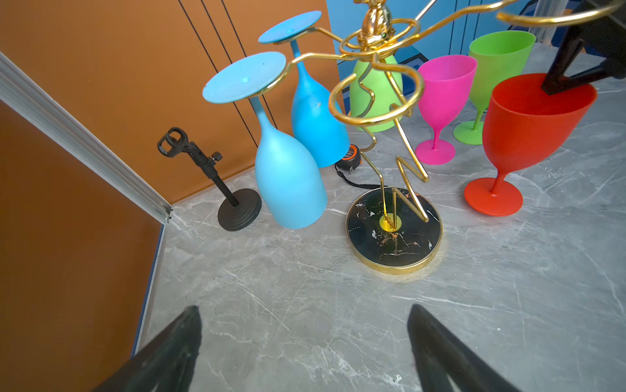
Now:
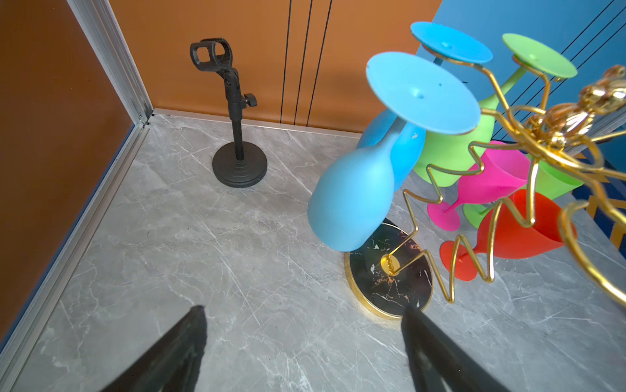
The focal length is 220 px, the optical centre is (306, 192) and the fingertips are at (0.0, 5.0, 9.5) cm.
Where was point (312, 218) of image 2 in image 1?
[273, 213]
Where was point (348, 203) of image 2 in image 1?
[274, 183]
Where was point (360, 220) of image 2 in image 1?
[294, 191]
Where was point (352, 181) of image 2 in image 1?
[264, 166]
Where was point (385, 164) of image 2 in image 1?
[274, 137]
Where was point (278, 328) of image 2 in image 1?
[306, 326]
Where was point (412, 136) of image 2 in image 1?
[316, 106]
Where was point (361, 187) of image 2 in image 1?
[272, 166]
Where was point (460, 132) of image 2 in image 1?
[268, 81]
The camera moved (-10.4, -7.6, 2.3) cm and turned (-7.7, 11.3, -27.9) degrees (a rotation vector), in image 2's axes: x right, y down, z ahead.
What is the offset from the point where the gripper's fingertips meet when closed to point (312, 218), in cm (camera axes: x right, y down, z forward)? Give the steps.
Same point in image 1: (273, 213)
Lens distortion: small
Corrected for the turn = (273, 213) rotated by (7.7, -11.3, 27.9) degrees = (229, 155)
Disparity in x = 229 - 312 = -83 px
Pixels from centre = 229 - 306 = -77 px
Depth = (focal length · move right - pixels from centre · move ahead) / disparity = (220 · (-10.4) - (-77) · 2.3) / (-83) = (-2288 - (-177.1)) / (-83) = -2110.9 / (-83) = 25.4 cm
Right of the camera ≈ 0.6 cm
Down from the camera ≈ 2.8 cm
From the fingertips = (right, down, depth) - fingertips = (0.6, 2.8, 25.4) - (0.0, 5.0, 9.5) = (0.6, -2.2, 15.9) cm
Between the fingers? no
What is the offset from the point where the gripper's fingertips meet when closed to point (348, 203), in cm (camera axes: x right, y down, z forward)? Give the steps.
Same point in image 1: (274, 183)
Lens distortion: small
Corrected for the turn = (274, 183) rotated by (7.7, -11.3, 27.9) degrees = (244, 127)
Disparity in x = 244 - 348 = -104 px
Pixels from centre = 244 - 306 = -62 px
Depth = (focal length · move right - pixels from centre · move ahead) / disparity = (220 · (-10.4) - (-62) · 2.3) / (-104) = (-2288 - (-142.6)) / (-104) = -2145.4 / (-104) = 20.6 cm
Right of the camera = (x - centre x) · depth / focal length = (348 - 306) · 20.6 / 220 = 3.9 cm
Down from the camera = (y - centre y) · depth / focal length = (203 - 192) · 20.6 / 220 = 1.0 cm
From the fingertips = (right, down, depth) - fingertips = (3.9, 1.0, 20.6) - (0.0, 5.0, 9.5) = (3.9, -4.0, 11.1) cm
Between the fingers? no
